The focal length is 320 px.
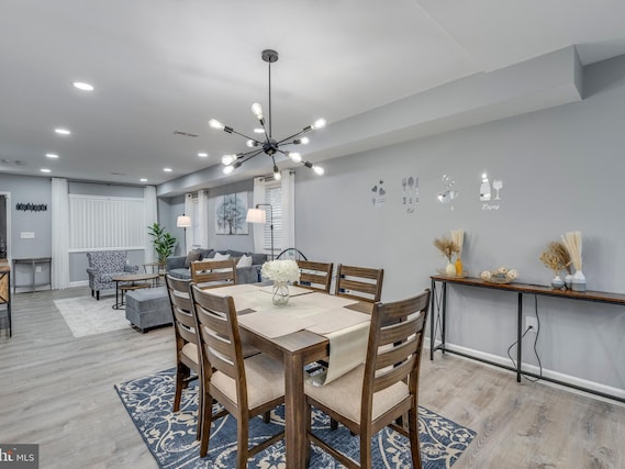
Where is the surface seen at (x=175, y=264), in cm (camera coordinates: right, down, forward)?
(-316, 68, 741)

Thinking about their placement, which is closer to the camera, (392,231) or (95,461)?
(95,461)

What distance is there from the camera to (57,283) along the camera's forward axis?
24.7 feet

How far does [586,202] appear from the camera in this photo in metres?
2.59

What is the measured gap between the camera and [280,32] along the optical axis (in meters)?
2.14

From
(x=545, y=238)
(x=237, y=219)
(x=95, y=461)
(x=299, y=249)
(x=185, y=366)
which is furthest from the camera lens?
(x=237, y=219)

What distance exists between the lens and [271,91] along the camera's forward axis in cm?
307

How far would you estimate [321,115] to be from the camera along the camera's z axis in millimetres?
3733

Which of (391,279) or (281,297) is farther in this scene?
(391,279)

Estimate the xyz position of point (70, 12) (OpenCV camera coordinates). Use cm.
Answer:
(-145, -133, 193)

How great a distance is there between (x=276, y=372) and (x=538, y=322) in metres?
2.45

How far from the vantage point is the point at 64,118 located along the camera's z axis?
371cm

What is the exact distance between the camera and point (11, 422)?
89.5 inches

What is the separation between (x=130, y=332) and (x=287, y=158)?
3183 mm

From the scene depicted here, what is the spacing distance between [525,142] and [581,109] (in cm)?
43

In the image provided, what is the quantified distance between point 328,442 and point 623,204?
2777 mm

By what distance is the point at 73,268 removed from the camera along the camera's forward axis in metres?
7.89

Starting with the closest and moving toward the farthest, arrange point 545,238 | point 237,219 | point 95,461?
point 95,461, point 545,238, point 237,219

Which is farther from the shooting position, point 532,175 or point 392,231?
point 392,231

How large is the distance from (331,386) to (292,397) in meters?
0.26

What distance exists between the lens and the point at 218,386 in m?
1.82

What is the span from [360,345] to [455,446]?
3.11 feet

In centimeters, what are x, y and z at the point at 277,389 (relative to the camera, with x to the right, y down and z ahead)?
(-19, 85, 176)
